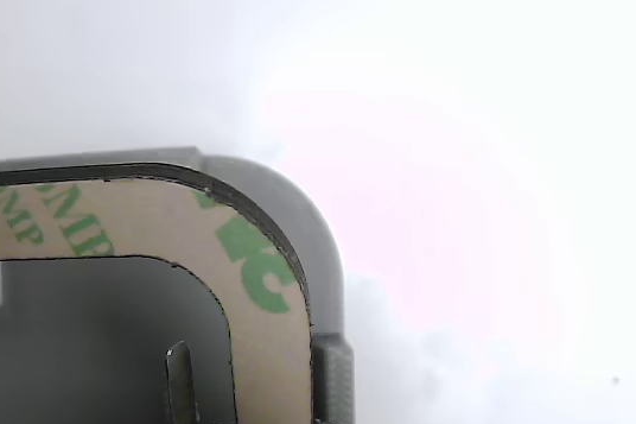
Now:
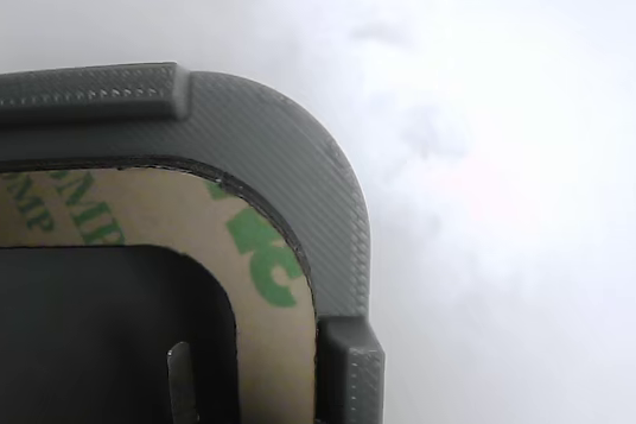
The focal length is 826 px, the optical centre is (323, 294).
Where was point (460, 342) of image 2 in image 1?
[427, 372]
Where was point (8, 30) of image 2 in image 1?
[52, 127]
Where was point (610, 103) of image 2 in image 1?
[542, 168]
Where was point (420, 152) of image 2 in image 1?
[386, 219]
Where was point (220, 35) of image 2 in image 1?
[223, 130]
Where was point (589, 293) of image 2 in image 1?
[533, 327]
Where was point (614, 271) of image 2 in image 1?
[553, 307]
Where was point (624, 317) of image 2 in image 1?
[566, 345]
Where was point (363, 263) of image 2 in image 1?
[337, 293]
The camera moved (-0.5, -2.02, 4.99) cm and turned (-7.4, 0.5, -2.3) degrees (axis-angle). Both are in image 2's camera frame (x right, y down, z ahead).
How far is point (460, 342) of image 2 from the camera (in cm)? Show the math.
Match in image 1: (427, 372)
Lens distortion: small
Without the rotation = (427, 372) rotated by (7.4, -0.5, 2.3) degrees = (418, 269)
Shift in y = 269 - 342 = -73 px
Pixels from centre = 269 - 294 = -25 px
Depth = (focal length * move down - pixels from centre * move ahead) / shift = (826 * (-2.02) - (-25) * 4.99) / (-73) = (-1668.52 - (-124.75)) / (-73) = -1543.77 / (-73) = 21.1 cm
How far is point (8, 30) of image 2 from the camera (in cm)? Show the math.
Match in image 1: (52, 127)
Lens distortion: too large to triangulate
Depth by eye ≈ 18.8 cm
